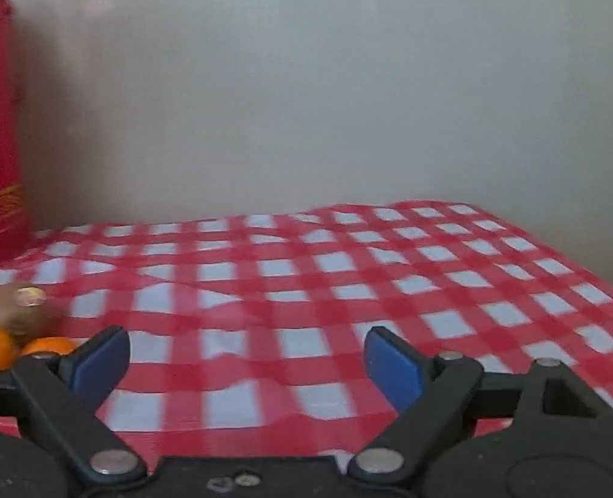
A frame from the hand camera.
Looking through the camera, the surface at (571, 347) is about 0.28 m away.
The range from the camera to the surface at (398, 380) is 0.11 m.
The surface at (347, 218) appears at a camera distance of 0.54 m.
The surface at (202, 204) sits 0.55 m from the camera.
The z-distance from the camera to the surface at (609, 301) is 0.34 m.
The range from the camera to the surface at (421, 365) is 0.10 m.
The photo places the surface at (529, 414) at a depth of 0.07 m.
